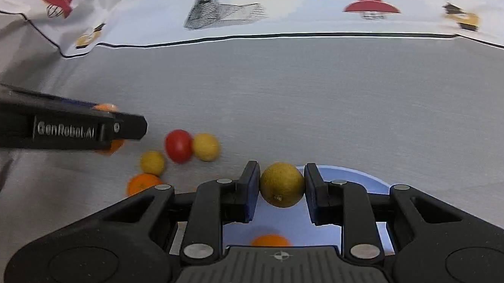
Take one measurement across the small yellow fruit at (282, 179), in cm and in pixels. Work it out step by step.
True span ≈ 2.2 cm
Opposite edges: (282, 162), (282, 207)
Span in pixels = 207 − 162 = 45 px
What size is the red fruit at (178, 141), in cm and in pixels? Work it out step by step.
True span ≈ 3.3 cm
Opposite edges: (178, 129), (179, 163)
Span in pixels = √((179 − 178)² + (163 − 129)²) = 34 px
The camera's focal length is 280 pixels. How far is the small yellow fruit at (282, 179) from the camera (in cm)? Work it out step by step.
Distance from the camera = focal length × true span / span in pixels = 280 × 2.2 / 45 = 13.7 cm
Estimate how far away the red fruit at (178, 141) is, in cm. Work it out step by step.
Distance from the camera = focal length × true span / span in pixels = 280 × 3.3 / 34 = 27.2 cm
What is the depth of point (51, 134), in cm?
8.9
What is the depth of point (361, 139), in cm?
26.3
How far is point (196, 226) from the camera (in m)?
0.068
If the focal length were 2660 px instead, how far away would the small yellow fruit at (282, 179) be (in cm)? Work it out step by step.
Distance from the camera = focal length × true span / span in pixels = 2660 × 2.2 / 45 = 130.0 cm
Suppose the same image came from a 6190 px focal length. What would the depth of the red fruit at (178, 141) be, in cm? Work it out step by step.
Distance from the camera = focal length × true span / span in pixels = 6190 × 3.3 / 34 = 600.8 cm
